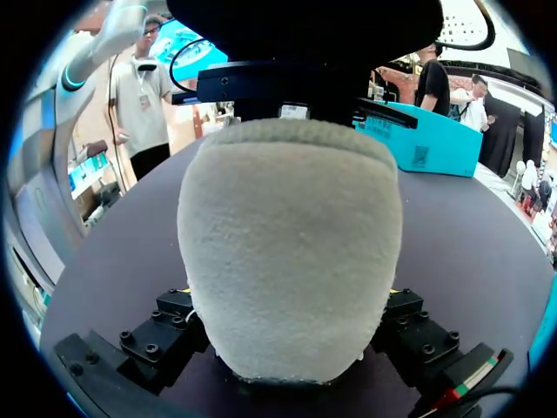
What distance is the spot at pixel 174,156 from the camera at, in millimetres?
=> 508
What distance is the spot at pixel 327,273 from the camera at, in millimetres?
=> 44
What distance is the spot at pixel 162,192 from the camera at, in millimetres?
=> 291
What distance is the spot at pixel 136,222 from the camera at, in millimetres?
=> 214
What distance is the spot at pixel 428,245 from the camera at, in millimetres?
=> 161
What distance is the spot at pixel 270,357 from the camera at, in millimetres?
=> 47
